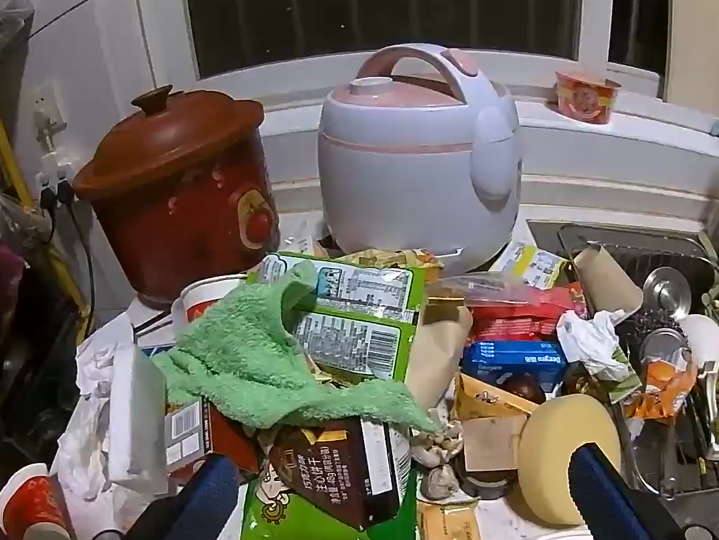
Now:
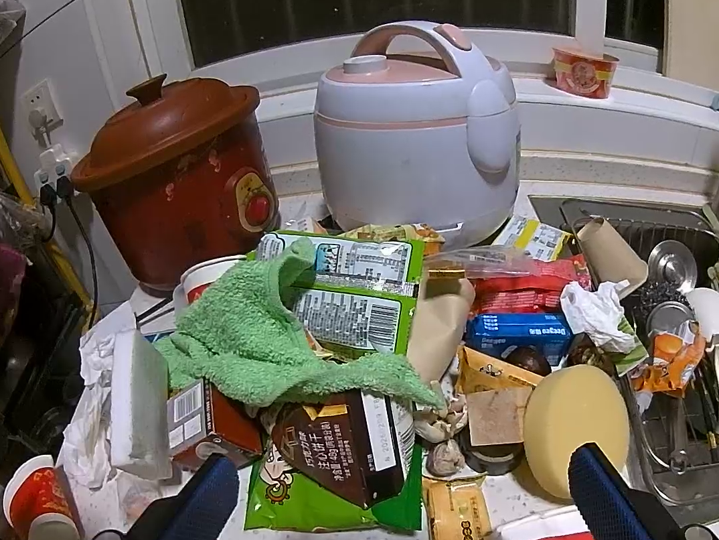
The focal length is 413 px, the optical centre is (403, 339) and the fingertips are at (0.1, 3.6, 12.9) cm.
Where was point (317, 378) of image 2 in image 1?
[319, 404]
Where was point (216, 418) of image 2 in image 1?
[214, 437]
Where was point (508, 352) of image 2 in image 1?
[503, 379]
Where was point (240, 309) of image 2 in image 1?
[242, 331]
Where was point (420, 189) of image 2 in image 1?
[421, 214]
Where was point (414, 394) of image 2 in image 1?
[412, 422]
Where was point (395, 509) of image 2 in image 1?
[390, 532]
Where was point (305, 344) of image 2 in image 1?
[305, 367]
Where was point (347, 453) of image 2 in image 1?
[345, 477]
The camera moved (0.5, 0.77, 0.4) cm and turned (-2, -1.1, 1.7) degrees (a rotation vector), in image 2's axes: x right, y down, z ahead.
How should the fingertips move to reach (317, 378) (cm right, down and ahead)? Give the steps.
Match in image 1: (319, 404)
Lens distortion: too large to triangulate
Depth by eye ~ 21.1 cm
Right of the camera = (x - centre x) * depth / focal length = (317 - 403) * 21.1 / 413 = -4.4 cm
Down from the camera = (y - centre y) * depth / focal length = (378 - 339) * 21.1 / 413 = 2.0 cm
From the fingertips = (right, down, depth) - fingertips = (-4.4, 2.0, 21.1) - (0.1, 3.6, 12.9) = (-4.5, -1.6, 8.2) cm
If I closed now, would that point be between the fingertips? no
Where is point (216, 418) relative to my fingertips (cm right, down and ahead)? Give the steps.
Match in image 1: (214, 437)
Lens distortion: too large to triangulate
Depth by eye ~ 25.1 cm
Right of the camera ~ -12.4 cm
Down from the camera ~ 5.2 cm
From the fingertips = (right, down, depth) - fingertips = (-12.4, 5.2, 25.1) - (0.1, 3.6, 12.9) = (-12.5, 1.6, 12.2) cm
If I closed now, would that point be between the fingertips? no
